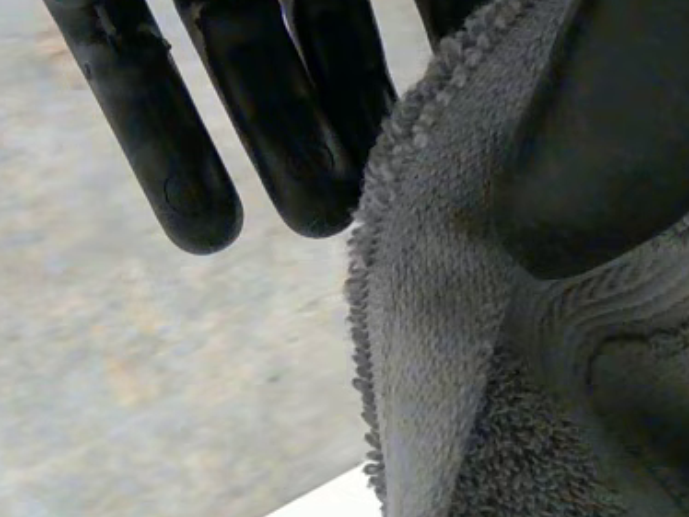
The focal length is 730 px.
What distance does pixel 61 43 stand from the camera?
573mm

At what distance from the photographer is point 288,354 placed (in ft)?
2.003

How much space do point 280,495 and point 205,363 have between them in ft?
0.422

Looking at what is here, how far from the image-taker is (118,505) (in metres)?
0.595

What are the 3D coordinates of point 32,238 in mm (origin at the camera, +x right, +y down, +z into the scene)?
(-237, -16, 576)

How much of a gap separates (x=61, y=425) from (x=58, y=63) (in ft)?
0.919

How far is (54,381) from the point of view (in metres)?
0.583

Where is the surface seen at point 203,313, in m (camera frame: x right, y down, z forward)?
(-0.112, 0.044, 0.598)

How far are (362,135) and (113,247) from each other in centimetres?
48.5

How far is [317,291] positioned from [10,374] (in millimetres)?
242

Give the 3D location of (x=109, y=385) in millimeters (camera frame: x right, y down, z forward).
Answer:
(-183, 100, 590)

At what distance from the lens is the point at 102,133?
1.904 feet

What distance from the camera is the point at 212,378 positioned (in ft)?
1.974

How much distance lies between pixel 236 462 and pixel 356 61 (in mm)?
520

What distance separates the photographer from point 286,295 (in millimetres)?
608

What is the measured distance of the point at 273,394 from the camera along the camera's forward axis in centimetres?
61.0

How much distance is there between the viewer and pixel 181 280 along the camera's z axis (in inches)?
23.39

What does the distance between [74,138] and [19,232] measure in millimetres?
83
